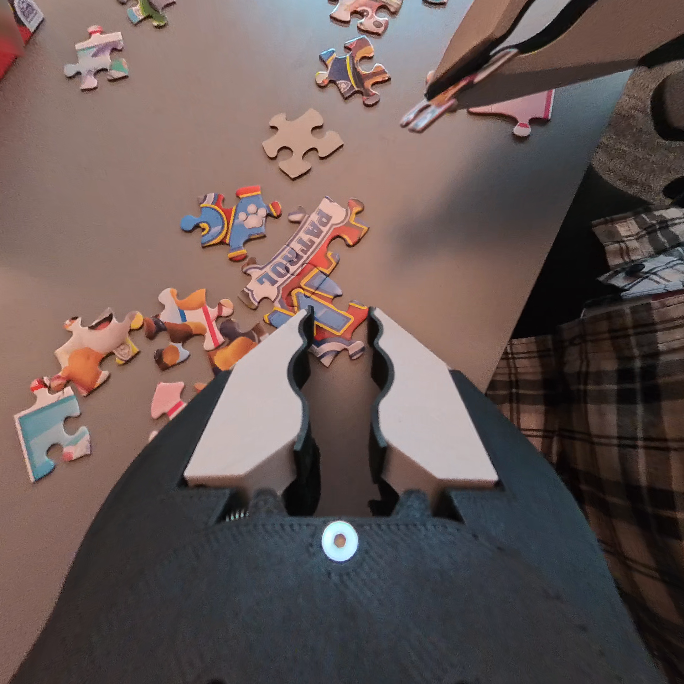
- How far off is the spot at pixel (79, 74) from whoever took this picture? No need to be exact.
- 8 in
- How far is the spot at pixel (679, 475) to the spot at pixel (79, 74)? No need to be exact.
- 17 in
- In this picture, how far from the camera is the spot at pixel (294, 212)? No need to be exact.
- 7 in
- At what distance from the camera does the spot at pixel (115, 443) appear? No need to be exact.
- 6 in
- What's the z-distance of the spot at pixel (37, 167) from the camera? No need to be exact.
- 7 in
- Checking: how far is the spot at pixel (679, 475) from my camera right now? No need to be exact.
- 6 in
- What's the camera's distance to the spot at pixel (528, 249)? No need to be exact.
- 6 in
